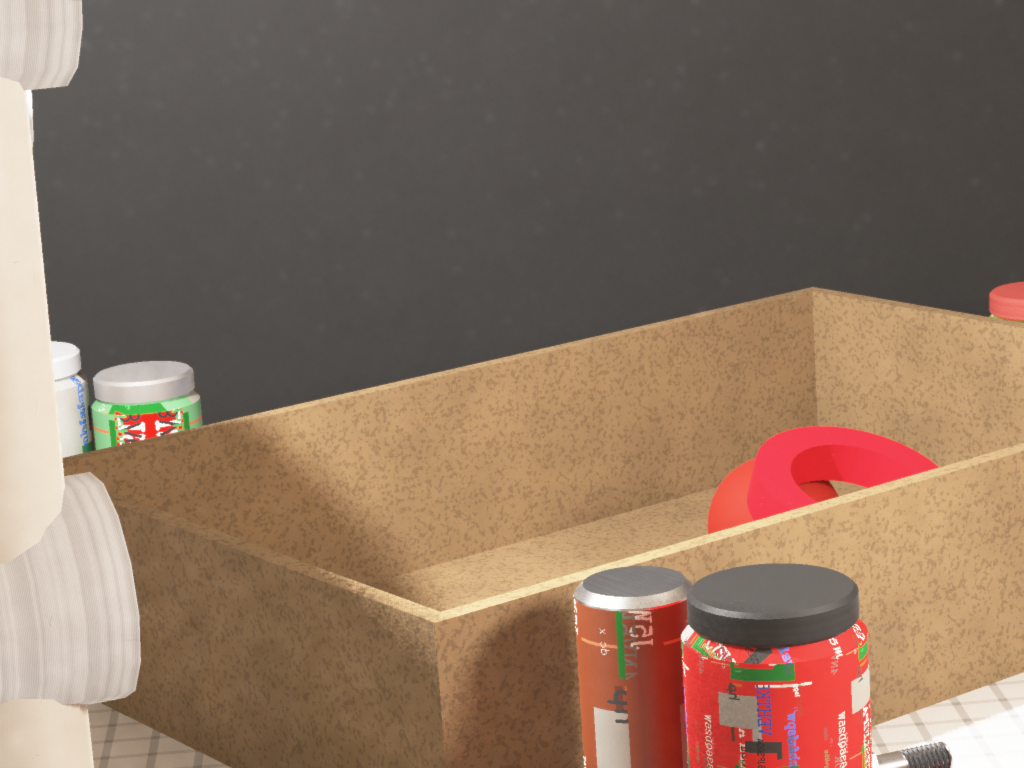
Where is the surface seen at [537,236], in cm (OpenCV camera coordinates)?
(1.9, -11.0, 204.1)

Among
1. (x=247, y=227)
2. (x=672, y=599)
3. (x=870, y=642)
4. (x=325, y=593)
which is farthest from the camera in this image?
(x=247, y=227)

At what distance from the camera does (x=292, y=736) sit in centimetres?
132.4

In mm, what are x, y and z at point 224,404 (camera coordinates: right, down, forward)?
(-216, 15, 2055)

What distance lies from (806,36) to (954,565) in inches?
28.11

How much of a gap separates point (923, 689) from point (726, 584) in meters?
0.282

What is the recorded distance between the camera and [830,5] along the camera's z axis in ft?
6.616

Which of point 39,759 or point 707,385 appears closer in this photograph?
point 39,759

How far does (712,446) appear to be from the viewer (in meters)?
1.812

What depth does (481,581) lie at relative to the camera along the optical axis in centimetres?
164.9

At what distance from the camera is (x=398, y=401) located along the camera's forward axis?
5.423ft

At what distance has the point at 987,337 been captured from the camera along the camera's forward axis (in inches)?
67.82

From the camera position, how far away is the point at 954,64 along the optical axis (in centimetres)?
203.3

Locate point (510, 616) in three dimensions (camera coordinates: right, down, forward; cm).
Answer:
(-0.1, 10.4, 122.7)

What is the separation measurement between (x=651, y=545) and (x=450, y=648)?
1.652 feet

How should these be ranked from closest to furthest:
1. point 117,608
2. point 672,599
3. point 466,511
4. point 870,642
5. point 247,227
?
point 117,608 → point 672,599 → point 870,642 → point 466,511 → point 247,227

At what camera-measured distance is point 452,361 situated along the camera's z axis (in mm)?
2059

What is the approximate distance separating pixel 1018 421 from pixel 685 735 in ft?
1.938

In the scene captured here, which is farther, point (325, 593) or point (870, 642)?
point (870, 642)

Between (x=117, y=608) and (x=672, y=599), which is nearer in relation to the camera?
(x=117, y=608)

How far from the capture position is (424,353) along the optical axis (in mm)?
2056

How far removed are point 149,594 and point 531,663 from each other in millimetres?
266

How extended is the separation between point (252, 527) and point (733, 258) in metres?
0.581
